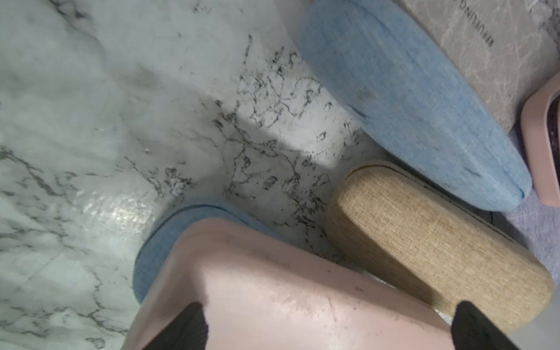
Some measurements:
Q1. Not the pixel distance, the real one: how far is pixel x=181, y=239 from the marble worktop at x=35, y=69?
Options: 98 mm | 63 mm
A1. 98 mm

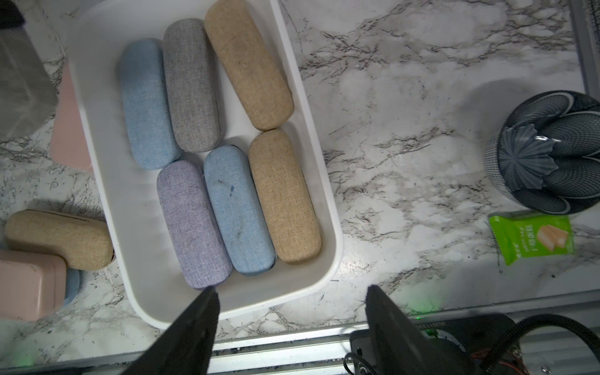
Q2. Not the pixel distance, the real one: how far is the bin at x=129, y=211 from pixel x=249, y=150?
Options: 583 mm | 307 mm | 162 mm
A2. 162 mm

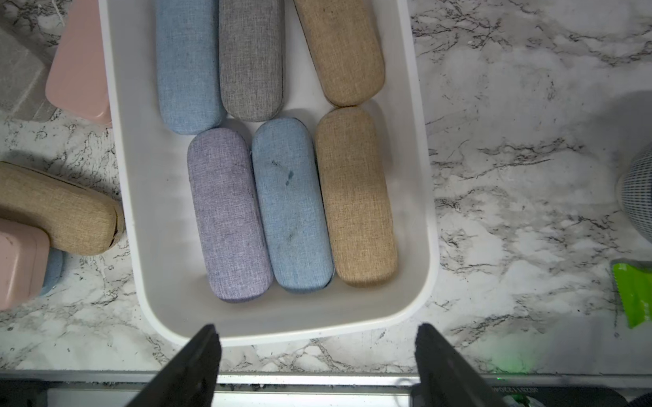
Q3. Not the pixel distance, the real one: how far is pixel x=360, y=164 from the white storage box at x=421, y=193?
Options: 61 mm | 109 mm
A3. 61 mm

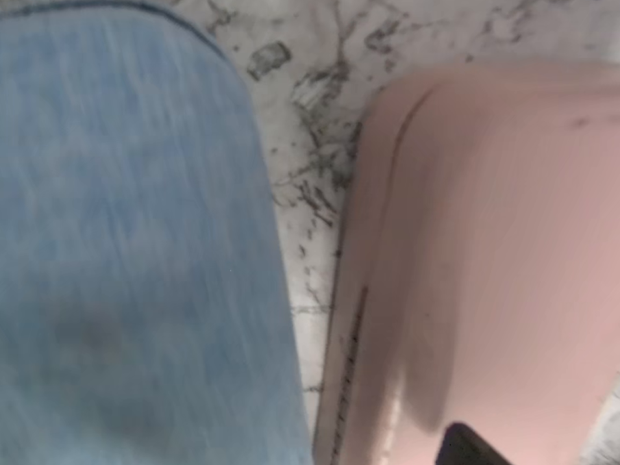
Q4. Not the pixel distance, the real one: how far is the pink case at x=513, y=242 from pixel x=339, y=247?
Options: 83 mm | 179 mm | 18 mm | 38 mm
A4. 38 mm

